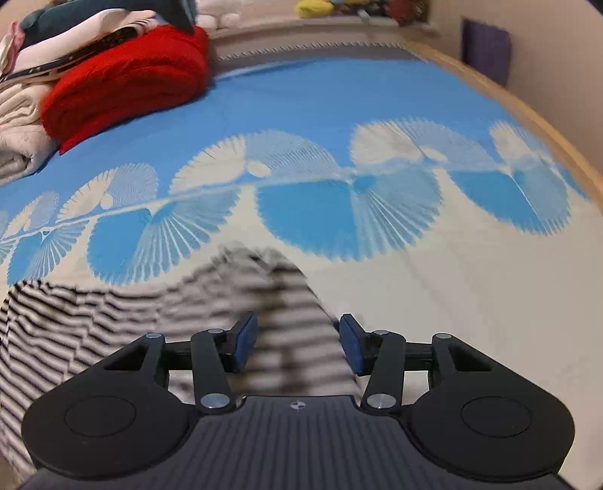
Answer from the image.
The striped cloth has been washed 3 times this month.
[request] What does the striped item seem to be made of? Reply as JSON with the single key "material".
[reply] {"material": "fabric"}
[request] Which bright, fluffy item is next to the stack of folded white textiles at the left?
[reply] A folded red blanket is next to the stack of white textiles.
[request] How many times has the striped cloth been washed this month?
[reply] The striped cloth has been washed 3 times this month.
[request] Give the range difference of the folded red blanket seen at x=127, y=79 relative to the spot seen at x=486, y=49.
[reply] Approximately -5.6 inches
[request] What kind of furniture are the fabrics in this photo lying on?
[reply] A bed
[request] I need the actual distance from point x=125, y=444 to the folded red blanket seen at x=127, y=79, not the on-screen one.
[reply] Approximately 33.0 inches
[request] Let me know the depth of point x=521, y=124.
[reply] Approximately 18.2 inches
